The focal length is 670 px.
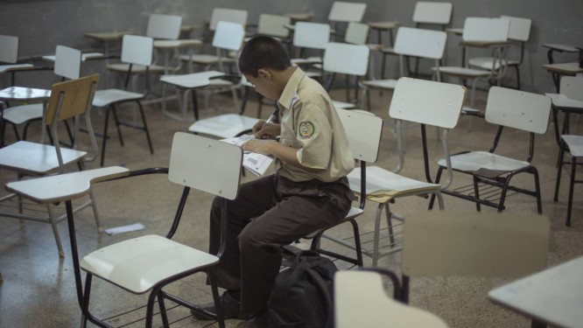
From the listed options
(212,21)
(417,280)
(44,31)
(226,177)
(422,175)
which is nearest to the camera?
(226,177)

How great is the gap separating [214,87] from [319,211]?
317 centimetres

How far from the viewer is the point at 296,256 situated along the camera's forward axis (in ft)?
8.44

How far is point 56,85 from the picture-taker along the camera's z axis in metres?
3.25

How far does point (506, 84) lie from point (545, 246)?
5.52 meters

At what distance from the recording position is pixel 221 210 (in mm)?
2680

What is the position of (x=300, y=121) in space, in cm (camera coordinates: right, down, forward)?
(3, -16, 244)

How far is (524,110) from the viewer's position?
3.56 metres

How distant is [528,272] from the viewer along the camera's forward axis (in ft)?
6.11

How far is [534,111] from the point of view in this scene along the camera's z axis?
11.6 ft

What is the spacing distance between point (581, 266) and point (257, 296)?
47.5 inches

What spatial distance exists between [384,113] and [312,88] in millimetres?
3970

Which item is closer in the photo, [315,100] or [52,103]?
[315,100]

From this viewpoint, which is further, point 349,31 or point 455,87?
point 349,31

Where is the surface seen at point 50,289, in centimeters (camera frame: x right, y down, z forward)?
(-108, 56, 300)

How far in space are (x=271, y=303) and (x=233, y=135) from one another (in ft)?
5.67

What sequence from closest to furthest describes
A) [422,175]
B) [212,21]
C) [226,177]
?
[226,177], [422,175], [212,21]

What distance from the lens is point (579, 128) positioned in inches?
232

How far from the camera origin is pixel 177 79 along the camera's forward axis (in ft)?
16.4

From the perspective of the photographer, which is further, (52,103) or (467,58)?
(467,58)

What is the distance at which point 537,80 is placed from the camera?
676 cm

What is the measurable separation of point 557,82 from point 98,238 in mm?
3926

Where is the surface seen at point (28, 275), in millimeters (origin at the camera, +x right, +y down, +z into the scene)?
(-1236, 522, 3133)
